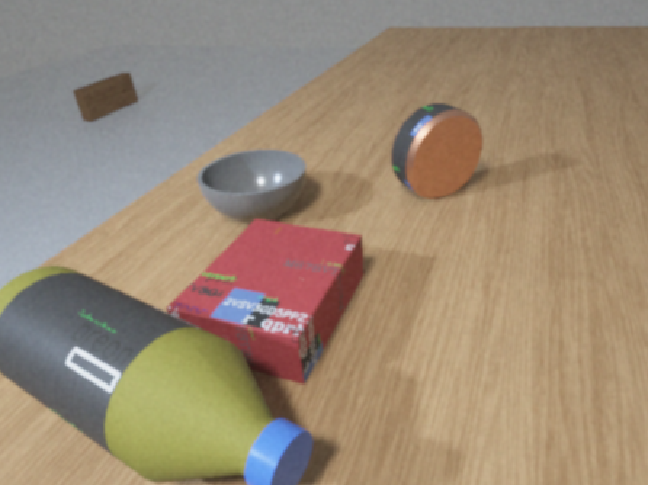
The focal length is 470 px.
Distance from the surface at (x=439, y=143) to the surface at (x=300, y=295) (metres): 0.214 m
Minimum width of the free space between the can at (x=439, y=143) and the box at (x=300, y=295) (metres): 0.112 m
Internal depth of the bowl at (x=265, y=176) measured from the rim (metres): 0.039 m
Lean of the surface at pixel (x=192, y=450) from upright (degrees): 22°
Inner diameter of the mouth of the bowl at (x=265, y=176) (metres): 0.092 m
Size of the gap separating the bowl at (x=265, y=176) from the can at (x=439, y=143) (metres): 0.080 m
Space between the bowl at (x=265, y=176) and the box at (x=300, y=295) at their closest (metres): 0.036 m
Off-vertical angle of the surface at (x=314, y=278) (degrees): 90°
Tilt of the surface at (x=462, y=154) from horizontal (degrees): 90°
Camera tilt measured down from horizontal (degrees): 33°
